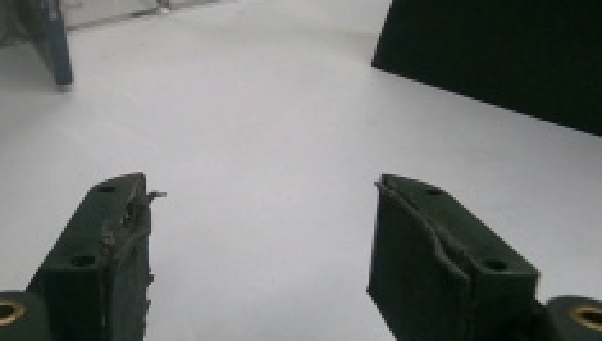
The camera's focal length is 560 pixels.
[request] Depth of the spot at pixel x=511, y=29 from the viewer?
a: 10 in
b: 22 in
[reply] a
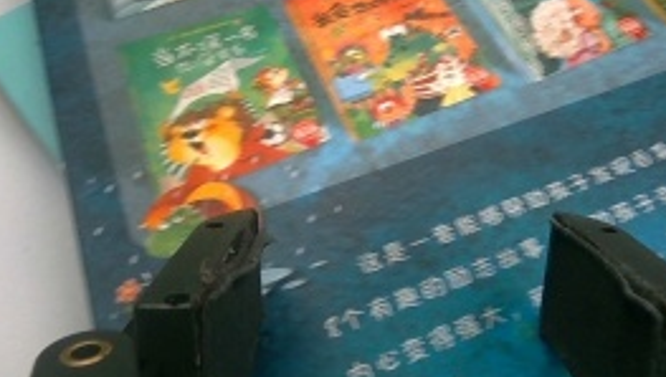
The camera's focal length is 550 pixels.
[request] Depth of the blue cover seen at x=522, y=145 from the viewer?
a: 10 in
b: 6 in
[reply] b
